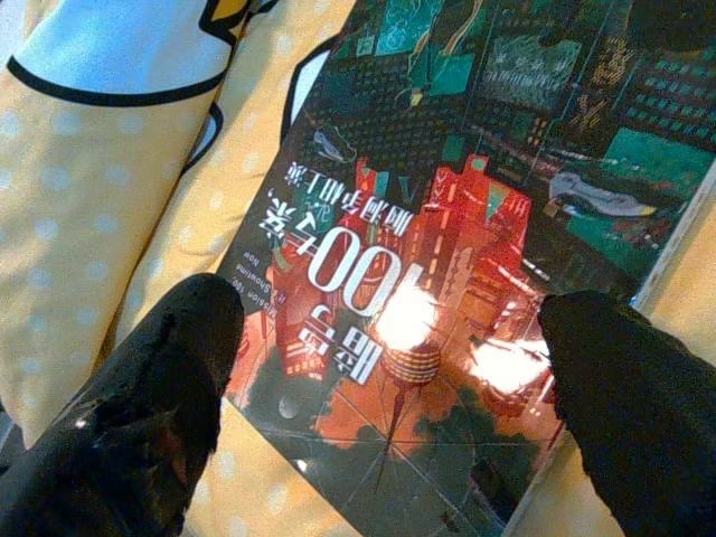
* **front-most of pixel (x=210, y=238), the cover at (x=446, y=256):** The cover at (x=446, y=256)
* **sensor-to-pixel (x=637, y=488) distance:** 6.9 cm
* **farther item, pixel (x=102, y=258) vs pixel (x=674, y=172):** Pixel (x=102, y=258)
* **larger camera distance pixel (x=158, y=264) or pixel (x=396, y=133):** Pixel (x=158, y=264)
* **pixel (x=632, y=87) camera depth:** 12.1 cm
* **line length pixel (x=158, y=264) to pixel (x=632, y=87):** 22.9 cm
